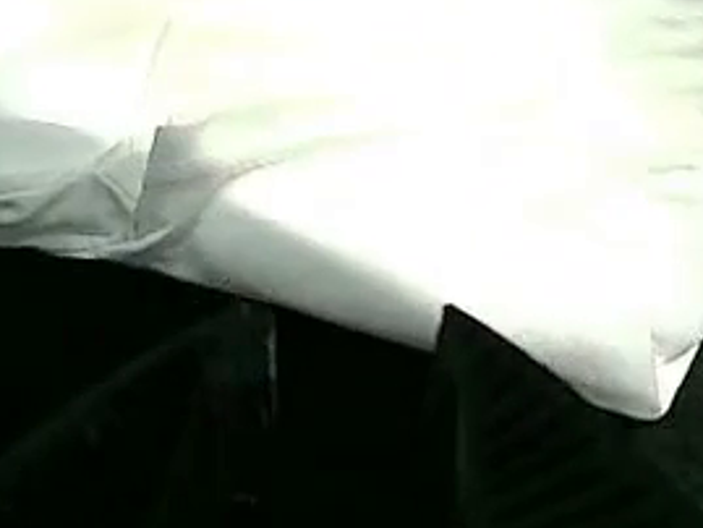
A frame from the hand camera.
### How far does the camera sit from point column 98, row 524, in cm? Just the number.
10

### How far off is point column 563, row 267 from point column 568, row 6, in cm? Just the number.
7

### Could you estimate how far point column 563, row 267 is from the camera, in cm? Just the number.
29

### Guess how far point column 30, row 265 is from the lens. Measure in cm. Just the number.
30

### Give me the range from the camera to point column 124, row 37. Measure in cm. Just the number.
29

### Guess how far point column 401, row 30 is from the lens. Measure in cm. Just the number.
30

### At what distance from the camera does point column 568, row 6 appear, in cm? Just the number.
30

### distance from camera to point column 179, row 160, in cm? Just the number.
29

